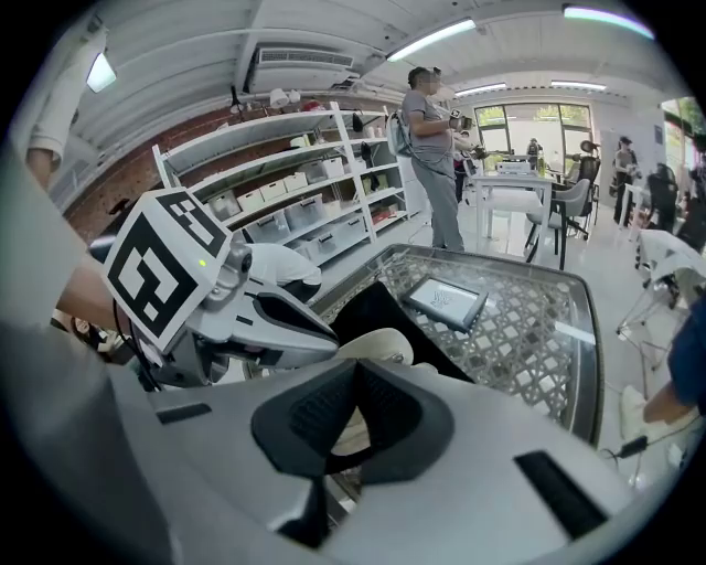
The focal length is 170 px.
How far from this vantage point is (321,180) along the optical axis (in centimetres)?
177.3

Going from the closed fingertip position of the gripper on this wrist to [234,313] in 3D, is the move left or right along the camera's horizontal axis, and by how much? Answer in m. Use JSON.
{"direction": "left", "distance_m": 0.083}

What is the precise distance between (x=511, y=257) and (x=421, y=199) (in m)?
2.392

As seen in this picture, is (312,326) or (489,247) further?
(489,247)

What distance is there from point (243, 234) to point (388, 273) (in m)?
1.580

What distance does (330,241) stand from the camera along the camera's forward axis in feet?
6.617

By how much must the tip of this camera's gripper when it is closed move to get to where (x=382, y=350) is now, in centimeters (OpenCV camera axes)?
(3.8, 5.0, 11.5)

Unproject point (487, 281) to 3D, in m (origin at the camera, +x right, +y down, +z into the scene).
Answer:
(0.307, 0.011, 0.343)

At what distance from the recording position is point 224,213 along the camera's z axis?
4.078 ft

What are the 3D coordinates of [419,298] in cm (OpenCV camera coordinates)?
(12.9, 4.6, 34.5)

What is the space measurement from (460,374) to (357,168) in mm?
2496

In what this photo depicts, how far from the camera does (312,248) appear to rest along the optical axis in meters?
1.890

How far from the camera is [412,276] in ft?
1.495

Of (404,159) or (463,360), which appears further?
(404,159)

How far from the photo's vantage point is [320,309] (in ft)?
1.455

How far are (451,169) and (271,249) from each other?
144.0cm

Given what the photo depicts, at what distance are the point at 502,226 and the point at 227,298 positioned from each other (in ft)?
9.236

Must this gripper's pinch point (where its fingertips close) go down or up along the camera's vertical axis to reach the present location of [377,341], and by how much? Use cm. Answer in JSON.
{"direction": "down", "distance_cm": 3.8}

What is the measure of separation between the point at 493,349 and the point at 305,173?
2052mm

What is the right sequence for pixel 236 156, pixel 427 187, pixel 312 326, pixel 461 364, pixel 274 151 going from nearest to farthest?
pixel 312 326
pixel 461 364
pixel 427 187
pixel 236 156
pixel 274 151

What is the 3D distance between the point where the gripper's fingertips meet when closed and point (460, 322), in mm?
244

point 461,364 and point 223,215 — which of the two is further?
point 223,215

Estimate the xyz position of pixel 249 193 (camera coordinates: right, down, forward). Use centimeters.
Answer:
(-108.4, -82.5, 135.0)

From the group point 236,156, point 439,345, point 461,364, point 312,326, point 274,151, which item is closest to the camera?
point 312,326

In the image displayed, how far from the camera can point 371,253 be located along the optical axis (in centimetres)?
221.1

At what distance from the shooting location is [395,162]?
8.042ft

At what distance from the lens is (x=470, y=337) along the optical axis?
258mm
